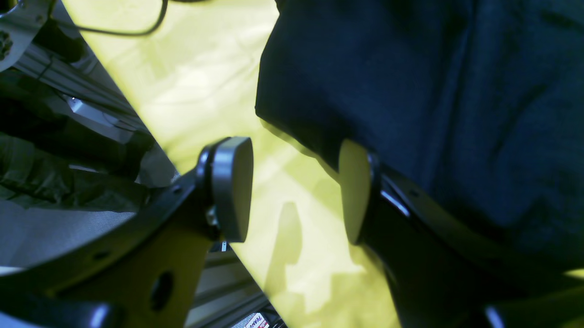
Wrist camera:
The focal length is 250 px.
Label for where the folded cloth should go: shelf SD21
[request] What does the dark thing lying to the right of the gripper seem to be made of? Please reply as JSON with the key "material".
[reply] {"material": "fabric"}
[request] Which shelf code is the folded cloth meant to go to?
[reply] The folded cloth should go to shelf SD21.
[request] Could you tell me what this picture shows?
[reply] A gripper with two dark fingers is held over a pale yellow surface with dark navy cloth lying on it, and there is a cluttered, shadowy area off to the left.
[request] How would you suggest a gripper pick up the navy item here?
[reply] Pinch a loose fold or edge of the cloth gently between both fingers, then lift it slowly.
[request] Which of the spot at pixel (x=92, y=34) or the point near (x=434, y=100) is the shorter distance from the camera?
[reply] point near (x=434, y=100)
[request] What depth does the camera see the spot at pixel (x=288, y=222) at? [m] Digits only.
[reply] 0.204
